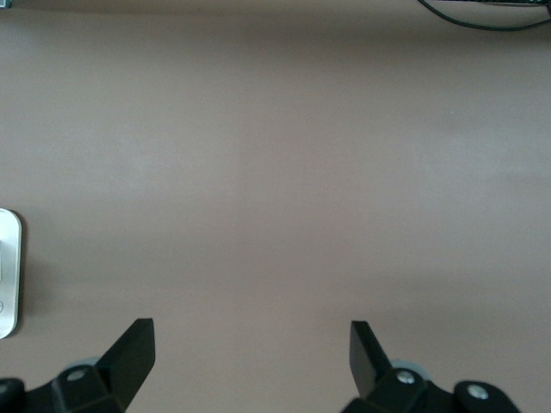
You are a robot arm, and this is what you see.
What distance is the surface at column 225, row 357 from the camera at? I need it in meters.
0.564 m
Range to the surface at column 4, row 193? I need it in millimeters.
561 mm
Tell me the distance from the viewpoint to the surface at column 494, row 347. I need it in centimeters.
56.2 cm
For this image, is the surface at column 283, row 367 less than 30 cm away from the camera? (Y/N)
N
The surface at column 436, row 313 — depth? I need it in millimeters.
561 mm
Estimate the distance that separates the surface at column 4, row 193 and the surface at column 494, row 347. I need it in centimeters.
87.4 cm
